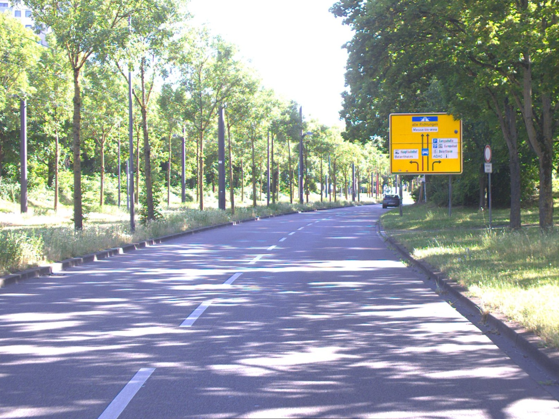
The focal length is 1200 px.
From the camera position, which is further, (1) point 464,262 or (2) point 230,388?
(1) point 464,262

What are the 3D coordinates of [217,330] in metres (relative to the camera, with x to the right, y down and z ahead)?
(-0.66, 1.28, 12.76)

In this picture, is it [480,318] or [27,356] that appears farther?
[480,318]

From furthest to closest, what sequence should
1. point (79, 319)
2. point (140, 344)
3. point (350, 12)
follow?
point (350, 12) > point (79, 319) > point (140, 344)

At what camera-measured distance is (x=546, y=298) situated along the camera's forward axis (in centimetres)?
1450

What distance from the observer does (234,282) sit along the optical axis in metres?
19.4

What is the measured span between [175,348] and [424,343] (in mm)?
2451

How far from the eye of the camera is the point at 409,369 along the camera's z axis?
1019 cm

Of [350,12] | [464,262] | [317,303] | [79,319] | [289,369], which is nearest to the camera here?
[289,369]

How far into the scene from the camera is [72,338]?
12.1 meters

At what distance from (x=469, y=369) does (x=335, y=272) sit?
472 inches

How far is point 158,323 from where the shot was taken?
44.2 feet

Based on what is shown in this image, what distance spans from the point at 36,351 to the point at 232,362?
1.89m

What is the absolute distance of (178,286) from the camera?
18.8 metres

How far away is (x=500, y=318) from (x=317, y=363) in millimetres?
3283

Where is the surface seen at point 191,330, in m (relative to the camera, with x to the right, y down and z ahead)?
(-0.93, 1.28, 12.73)

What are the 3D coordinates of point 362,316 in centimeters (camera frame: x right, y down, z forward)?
(99, 127, 1428)

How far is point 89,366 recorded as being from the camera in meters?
10.2

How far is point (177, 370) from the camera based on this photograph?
32.7 ft

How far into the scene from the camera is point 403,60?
3116 cm

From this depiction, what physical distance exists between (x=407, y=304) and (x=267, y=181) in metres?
56.7

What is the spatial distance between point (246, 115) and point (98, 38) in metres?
36.9

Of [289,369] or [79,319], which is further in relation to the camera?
[79,319]
